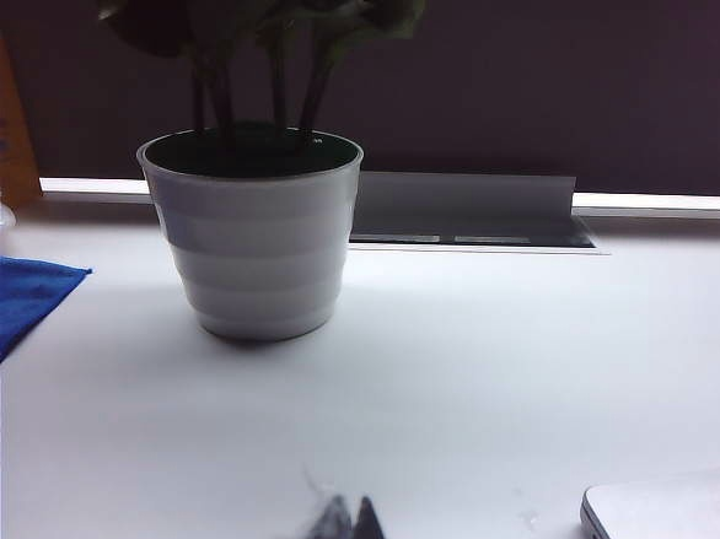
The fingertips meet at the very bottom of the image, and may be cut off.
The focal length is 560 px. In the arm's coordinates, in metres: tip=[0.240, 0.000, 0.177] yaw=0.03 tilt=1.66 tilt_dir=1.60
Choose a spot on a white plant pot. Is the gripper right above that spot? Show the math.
White plant pot: pixel (251, 233)
Spot straight below the gripper: below the picture
Offset right in the picture ≈ -0.096 m
Offset up in the picture ≈ 0.289 m
Picture right, in the arm's axes = (cos(yaw), sin(yaw)) = (cos(0.03), sin(0.03)) = (1.000, 0.030)
Picture up, in the arm's axes = (-sin(yaw), cos(yaw)) = (-0.030, 1.000)
Move = offset right × picture right + offset up × picture up = -0.096 × (1.000, 0.030) + 0.289 × (-0.030, 1.000) = (-0.105, 0.286) m
Target = tip + move = (0.240, 0.000) + (-0.105, 0.286) = (0.135, 0.286) m
Distance to move = √((-0.105)² + 0.286²) = 0.305 m
Lined up (within 0.02 m)? 0.305 ≥ 0.02, so no
